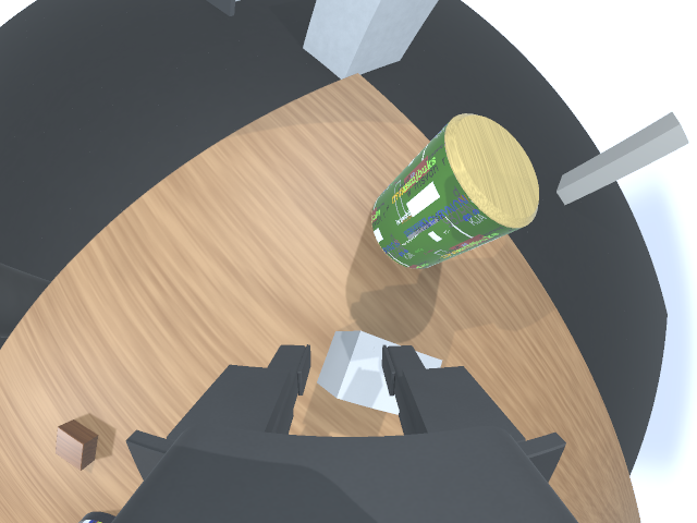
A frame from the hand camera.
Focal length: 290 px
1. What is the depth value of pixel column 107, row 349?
147mm.
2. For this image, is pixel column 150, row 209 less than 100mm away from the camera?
No.
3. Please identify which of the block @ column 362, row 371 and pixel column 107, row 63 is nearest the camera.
The block @ column 362, row 371.
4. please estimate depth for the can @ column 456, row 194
135mm.
